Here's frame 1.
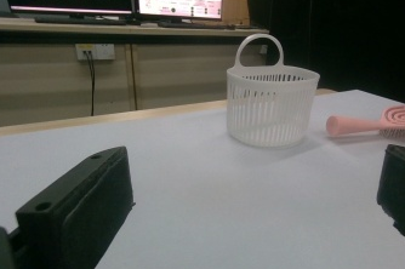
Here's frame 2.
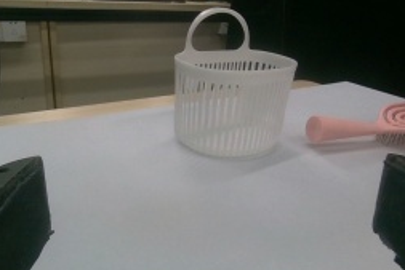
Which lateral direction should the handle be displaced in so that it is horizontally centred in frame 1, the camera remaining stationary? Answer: left
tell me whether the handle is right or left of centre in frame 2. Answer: right
